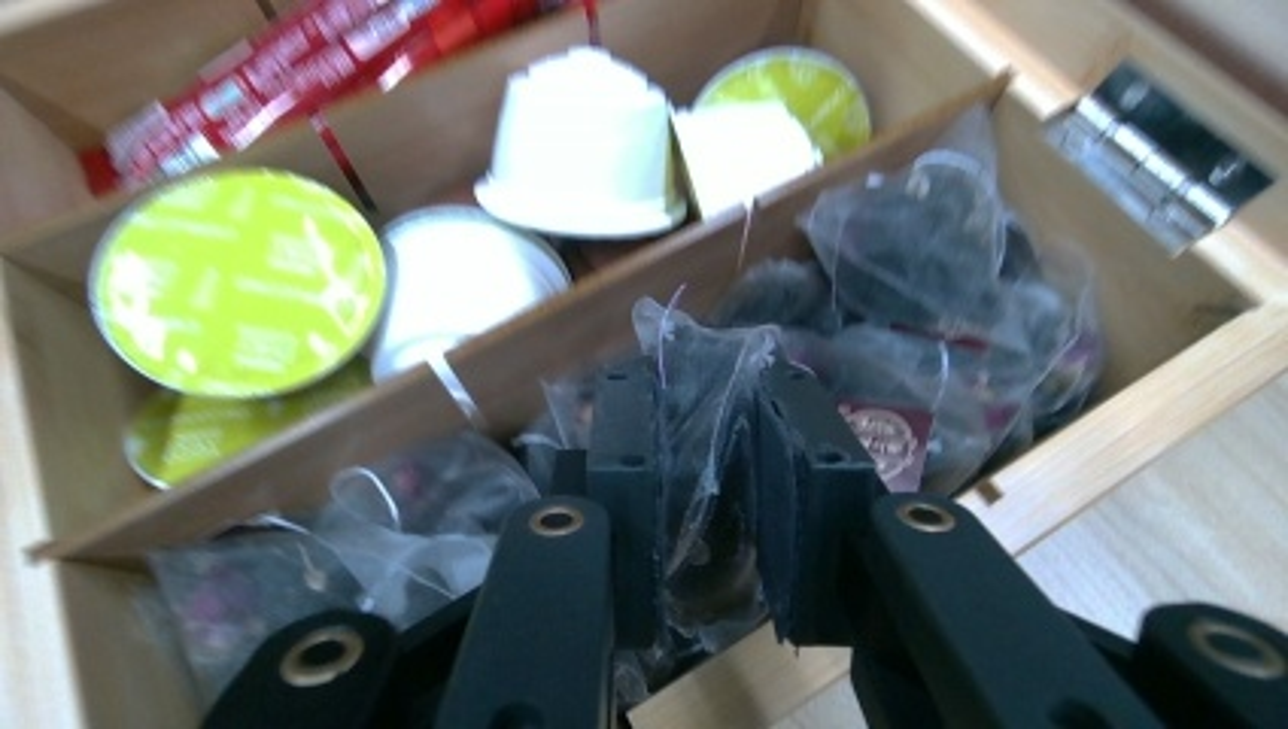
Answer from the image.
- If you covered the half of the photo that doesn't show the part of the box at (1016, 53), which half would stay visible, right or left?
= right
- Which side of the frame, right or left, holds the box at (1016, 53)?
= right
